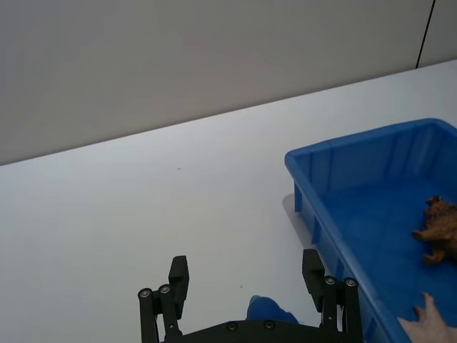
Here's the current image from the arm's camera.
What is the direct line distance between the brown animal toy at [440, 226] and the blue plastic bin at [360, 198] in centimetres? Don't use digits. eight centimetres
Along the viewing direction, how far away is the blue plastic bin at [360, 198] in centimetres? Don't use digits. thirty-one centimetres
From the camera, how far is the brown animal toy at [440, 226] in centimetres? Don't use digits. twenty-four centimetres
